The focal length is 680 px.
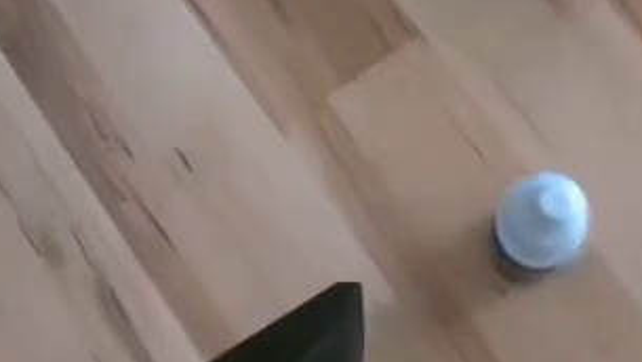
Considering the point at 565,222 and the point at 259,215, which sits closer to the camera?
the point at 565,222

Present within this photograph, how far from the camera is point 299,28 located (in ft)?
0.59

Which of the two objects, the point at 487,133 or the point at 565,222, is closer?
the point at 565,222

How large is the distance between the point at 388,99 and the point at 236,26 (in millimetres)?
44

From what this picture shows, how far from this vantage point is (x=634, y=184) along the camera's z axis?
0.509ft

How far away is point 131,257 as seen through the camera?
17.4cm

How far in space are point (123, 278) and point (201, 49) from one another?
2.36 inches

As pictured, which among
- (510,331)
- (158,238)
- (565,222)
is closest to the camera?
(565,222)

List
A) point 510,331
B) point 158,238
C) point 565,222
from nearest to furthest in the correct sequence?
point 565,222, point 510,331, point 158,238

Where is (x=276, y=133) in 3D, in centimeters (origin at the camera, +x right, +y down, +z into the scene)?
(-1.0, -1.2, 17.6)

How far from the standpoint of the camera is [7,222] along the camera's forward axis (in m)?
0.18

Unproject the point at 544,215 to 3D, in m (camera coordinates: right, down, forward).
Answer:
(0.040, 0.006, 0.117)

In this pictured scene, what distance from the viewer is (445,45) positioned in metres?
0.17

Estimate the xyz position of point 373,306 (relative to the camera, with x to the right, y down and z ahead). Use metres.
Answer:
(0.013, 0.030, 0.162)

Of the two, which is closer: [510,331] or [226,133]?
[510,331]

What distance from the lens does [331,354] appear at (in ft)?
0.29

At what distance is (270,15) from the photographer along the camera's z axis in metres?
0.18

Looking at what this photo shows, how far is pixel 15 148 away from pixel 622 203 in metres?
0.15

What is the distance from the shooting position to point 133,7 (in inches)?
7.51

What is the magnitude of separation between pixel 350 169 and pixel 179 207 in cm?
4.2

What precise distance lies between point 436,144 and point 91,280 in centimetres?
8.8

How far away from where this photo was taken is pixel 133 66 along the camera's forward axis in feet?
0.61
